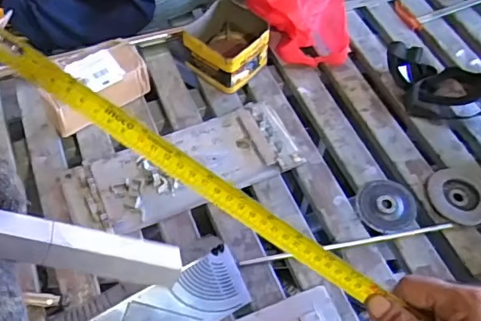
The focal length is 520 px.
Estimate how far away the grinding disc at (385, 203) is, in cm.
79.3
